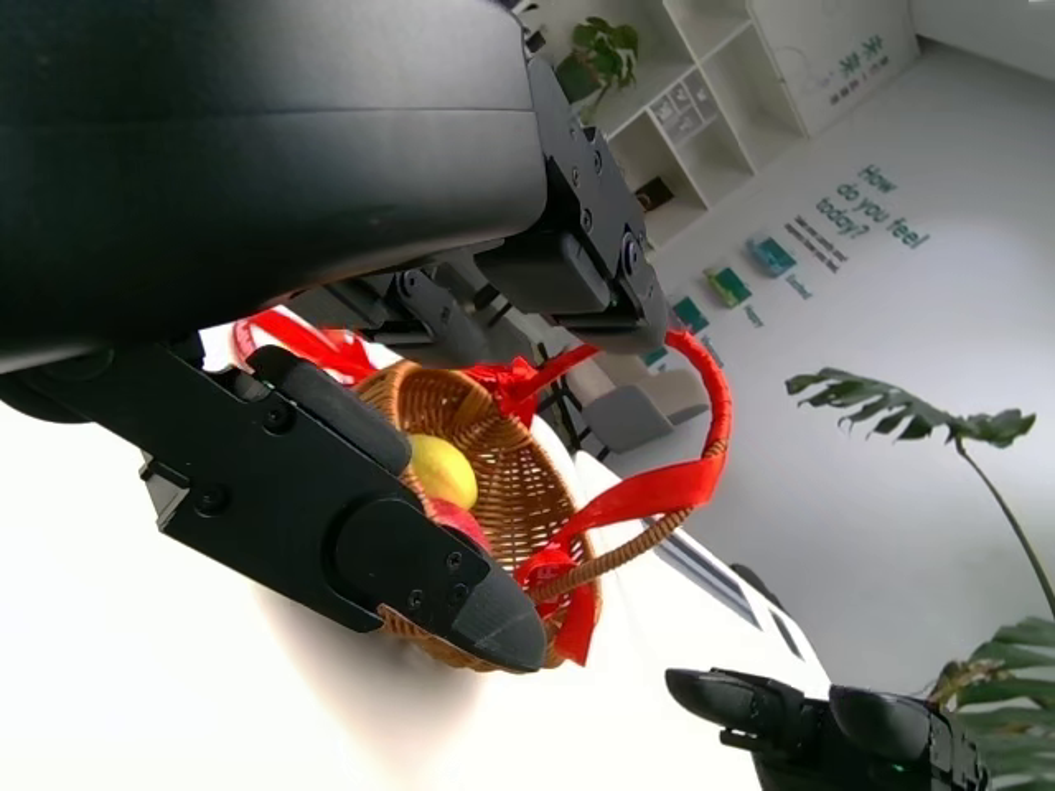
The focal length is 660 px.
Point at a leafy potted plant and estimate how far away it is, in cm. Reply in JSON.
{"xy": [602, 61], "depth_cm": 343.6}
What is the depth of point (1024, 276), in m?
2.639
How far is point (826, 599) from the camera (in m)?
2.502
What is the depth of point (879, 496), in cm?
256.5
